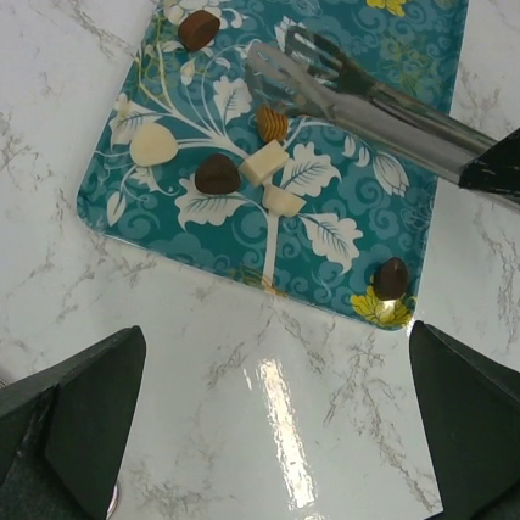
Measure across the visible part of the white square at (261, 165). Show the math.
True span ≈ 3.8 cm
Edges: (246, 179), (282, 146)
Span in the image = √((282 − 246)² + (179 − 146)²) = 49 px
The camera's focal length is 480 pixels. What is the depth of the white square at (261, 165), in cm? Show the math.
Depth = focal length × true span / span in the image = 480 × 3.8 / 49 = 37.2 cm
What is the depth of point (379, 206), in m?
0.405
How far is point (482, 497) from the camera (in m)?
0.095
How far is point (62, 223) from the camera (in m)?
0.328
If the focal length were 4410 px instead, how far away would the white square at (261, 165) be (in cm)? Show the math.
Depth = focal length × true span / span in the image = 4410 × 3.8 / 49 = 342.0 cm
